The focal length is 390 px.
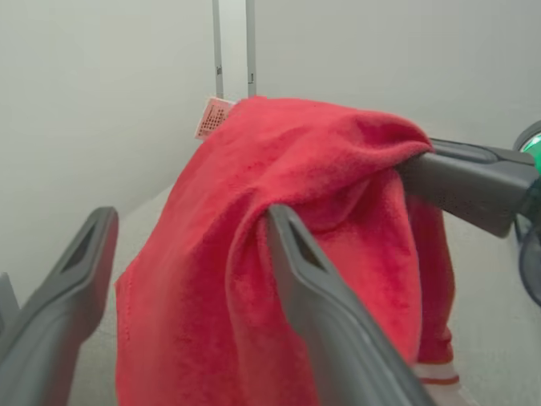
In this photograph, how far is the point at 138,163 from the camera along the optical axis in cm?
103.6

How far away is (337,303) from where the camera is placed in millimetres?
80

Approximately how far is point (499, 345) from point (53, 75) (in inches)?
31.38

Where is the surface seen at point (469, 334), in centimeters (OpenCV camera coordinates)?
(17.2, 11.5, 37.5)

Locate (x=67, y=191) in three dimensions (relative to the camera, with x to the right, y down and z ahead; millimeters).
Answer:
(-435, -25, 792)

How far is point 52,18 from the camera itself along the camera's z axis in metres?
0.683

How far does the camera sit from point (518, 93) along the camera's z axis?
1.093m

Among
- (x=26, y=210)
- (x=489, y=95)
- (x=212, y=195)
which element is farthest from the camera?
(x=489, y=95)

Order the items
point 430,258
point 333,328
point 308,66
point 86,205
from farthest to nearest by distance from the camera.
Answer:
point 308,66 > point 86,205 > point 430,258 > point 333,328

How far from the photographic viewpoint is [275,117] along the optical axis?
0.158 m

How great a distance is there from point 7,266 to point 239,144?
71.6 cm

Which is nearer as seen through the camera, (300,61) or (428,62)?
(428,62)

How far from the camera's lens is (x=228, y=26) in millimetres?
1331

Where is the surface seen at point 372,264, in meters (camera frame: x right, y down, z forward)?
(0.033, 0.020, 0.138)

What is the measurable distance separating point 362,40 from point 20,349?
1267 millimetres

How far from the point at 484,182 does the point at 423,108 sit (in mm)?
1126

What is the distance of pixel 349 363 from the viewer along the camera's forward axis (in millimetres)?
70

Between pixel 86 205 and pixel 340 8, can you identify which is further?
pixel 340 8

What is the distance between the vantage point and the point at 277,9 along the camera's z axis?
1.240 m

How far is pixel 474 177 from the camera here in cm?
16.4

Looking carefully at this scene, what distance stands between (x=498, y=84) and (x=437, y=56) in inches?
6.56

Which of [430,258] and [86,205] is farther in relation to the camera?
[86,205]

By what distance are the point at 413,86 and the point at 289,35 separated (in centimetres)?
40.4
